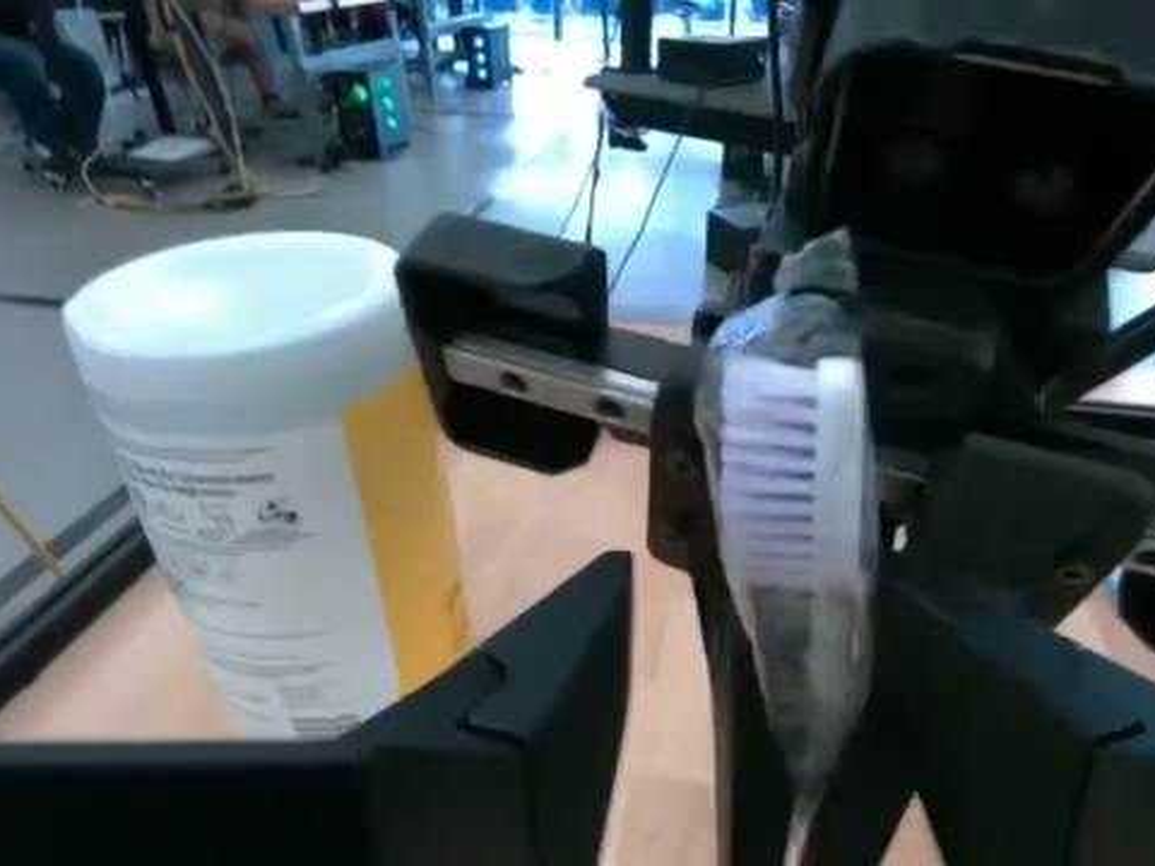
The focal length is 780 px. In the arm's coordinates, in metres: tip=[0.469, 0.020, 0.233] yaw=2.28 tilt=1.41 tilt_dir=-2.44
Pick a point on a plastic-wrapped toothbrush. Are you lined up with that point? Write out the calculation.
Plastic-wrapped toothbrush: pixel (795, 479)
Where the gripper would land if lowered vertically: (747, 576)
Error right in the image: about 0.004 m
Error up in the image: about -0.006 m (measured in the arm's xy plane; from this camera angle, the point appears above the landing spot)
Image right, in the arm's axes = (cos(yaw), sin(yaw)) = (cos(2.28), sin(2.28)) = (-0.651, 0.759)
Image up, in the arm's axes = (-sin(yaw), cos(yaw)) = (-0.759, -0.651)
Move = error right * image right + error up * image up = 0.004 * (-0.651, 0.759) + (-0.006) * (-0.759, -0.651) = (0.002, 0.007) m
New position = tip + move = (0.469, 0.020) + (0.002, 0.007) = (0.471, 0.027) m
Length of the move = sqrt(0.002^2 + 0.007^2) = 0.007 m
Lined up (within 0.02 m)? 0.007 < 0.02, so yes
